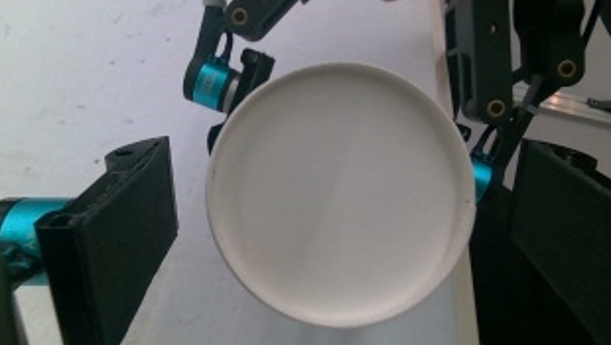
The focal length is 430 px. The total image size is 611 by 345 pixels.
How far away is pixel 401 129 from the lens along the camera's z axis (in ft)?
0.311

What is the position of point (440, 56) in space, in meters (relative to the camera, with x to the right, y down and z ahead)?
(0.103, -0.089, 0.324)

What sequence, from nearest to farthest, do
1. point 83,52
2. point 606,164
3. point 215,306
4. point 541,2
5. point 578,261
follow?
point 578,261, point 541,2, point 215,306, point 83,52, point 606,164

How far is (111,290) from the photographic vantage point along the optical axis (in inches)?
2.92

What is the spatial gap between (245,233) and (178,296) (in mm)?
128

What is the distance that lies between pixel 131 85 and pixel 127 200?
21.9cm

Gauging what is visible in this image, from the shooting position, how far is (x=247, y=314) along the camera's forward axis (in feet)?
0.656

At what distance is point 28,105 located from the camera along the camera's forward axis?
0.258 meters

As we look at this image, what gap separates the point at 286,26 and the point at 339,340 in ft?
0.757

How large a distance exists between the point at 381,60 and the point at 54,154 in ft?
0.735

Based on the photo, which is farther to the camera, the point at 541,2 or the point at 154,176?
the point at 541,2

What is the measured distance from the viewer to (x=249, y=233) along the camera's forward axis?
9.1 centimetres

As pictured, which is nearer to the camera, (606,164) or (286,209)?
(286,209)

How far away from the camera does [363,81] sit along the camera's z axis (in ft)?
0.314

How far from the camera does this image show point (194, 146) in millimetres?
251

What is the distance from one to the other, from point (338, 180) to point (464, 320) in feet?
0.495

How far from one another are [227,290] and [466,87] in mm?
140

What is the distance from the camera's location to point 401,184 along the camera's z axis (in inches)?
3.67

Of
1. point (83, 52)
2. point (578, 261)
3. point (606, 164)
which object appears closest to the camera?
point (578, 261)

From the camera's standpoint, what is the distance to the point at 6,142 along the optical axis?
0.790 ft

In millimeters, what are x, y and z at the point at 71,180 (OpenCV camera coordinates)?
(-127, 4, 231)

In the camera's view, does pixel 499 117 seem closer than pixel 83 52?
Yes

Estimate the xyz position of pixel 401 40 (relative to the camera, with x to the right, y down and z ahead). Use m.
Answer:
(0.075, -0.103, 0.330)
